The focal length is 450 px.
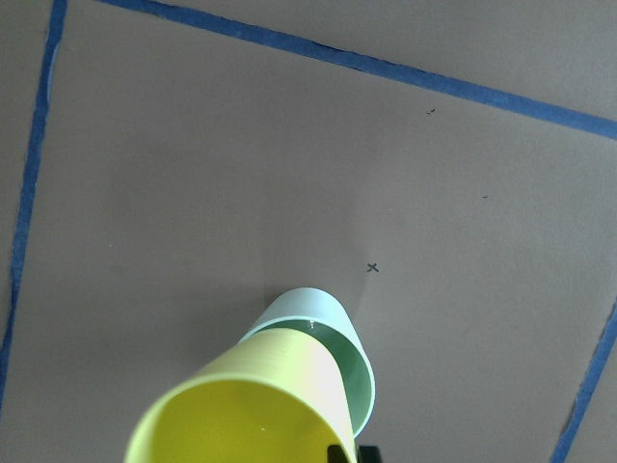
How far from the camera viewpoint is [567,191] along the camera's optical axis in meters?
0.283

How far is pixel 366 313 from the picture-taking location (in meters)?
0.301

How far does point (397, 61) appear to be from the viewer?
27.3 centimetres

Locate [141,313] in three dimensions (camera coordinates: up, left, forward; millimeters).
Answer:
(-58, 116, 307)

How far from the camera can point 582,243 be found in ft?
0.944

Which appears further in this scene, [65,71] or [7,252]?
[7,252]

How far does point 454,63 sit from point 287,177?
0.407 feet

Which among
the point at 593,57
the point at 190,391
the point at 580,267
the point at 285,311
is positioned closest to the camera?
the point at 190,391

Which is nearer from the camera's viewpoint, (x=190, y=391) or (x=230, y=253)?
(x=190, y=391)

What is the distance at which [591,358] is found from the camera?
301 millimetres

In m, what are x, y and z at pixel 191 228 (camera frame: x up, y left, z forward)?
(0.001, 0.078, 0.296)

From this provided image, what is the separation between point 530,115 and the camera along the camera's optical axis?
0.276 metres

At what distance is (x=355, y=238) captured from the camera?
29.3cm

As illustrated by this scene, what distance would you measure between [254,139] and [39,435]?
0.881 ft

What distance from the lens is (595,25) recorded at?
0.872ft

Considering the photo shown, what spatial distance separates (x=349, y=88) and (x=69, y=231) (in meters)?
0.207

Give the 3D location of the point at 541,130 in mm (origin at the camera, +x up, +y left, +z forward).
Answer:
(62, -144, 277)

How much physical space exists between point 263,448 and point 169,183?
0.170 metres

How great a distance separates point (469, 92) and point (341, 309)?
157 millimetres

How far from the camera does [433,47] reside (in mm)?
271

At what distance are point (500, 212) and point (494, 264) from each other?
35 millimetres

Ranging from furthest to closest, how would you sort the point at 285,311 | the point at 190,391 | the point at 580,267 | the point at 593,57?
the point at 580,267, the point at 593,57, the point at 285,311, the point at 190,391
